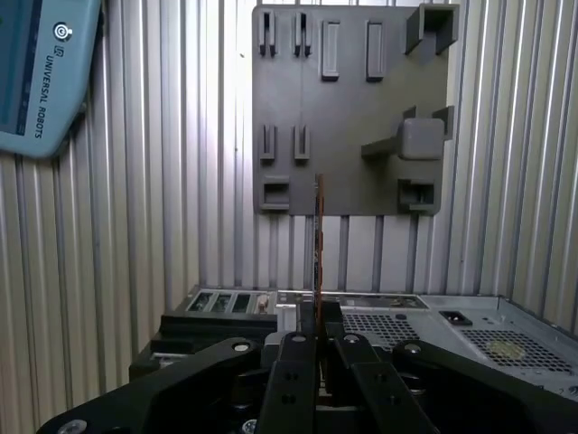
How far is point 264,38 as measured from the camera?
34.9 cm

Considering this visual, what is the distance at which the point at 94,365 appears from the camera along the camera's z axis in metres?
0.412

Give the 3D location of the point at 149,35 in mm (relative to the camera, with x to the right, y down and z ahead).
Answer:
(-145, -192, 366)

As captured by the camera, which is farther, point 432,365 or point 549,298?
point 549,298

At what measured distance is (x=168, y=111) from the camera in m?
0.377

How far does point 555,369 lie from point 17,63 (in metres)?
0.533

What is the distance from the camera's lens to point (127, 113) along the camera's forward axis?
37.7cm

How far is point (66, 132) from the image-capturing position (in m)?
0.349

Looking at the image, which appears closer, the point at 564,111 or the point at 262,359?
the point at 262,359

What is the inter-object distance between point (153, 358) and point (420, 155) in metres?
0.229

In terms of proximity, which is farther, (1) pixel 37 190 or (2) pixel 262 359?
(1) pixel 37 190

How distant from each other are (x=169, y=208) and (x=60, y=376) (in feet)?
0.788

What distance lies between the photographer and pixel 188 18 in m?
0.366

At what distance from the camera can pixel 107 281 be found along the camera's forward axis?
1.308ft

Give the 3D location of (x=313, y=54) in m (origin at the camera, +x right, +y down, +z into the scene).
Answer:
(0.025, -0.170, 0.363)

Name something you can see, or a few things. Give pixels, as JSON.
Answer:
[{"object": "ram", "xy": [318, 235]}]

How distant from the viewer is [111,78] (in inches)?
14.59

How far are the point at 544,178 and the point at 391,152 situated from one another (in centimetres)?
23.1
